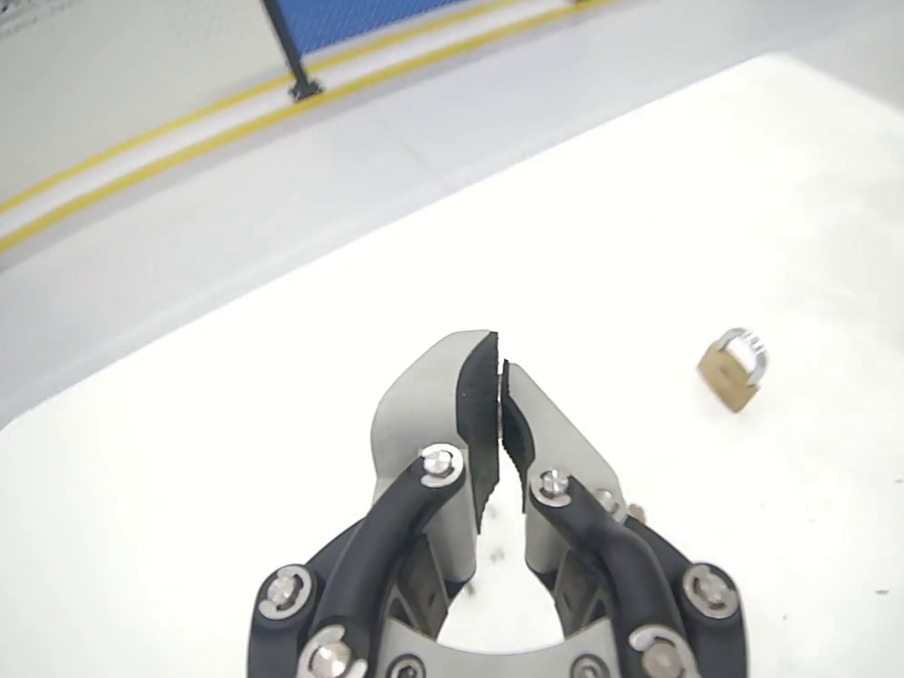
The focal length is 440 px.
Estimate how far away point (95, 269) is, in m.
1.31
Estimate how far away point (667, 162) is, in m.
0.45
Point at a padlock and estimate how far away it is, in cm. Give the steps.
Location: (734, 372)
Endpoints: (713, 342), (759, 388)
Apparent size = sqrt((759 - 713)^2 + (388 - 342)^2) = 65 px
Physical size ≈ 4.3 cm
Depth = focal length * physical size / apparent size = 440 * 4.3 / 65 = 29.1 cm
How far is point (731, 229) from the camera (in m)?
0.41
